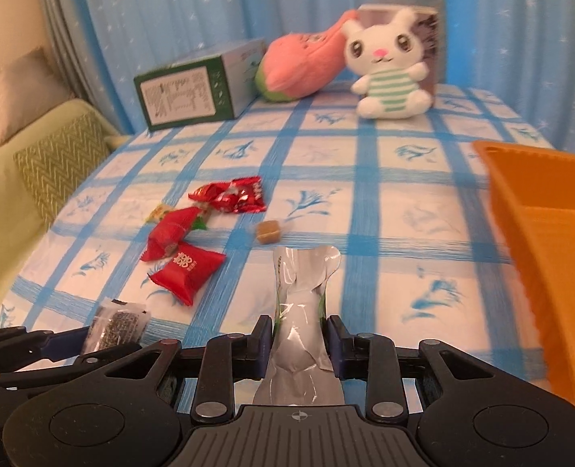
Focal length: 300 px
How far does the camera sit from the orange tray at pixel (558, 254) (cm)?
21.5cm

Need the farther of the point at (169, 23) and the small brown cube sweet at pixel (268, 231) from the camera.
The point at (169, 23)

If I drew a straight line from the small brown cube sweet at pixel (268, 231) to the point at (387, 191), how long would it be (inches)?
5.4in

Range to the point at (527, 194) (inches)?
10.2in

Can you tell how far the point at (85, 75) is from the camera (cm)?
106.2cm

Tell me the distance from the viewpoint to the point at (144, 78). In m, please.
0.494m

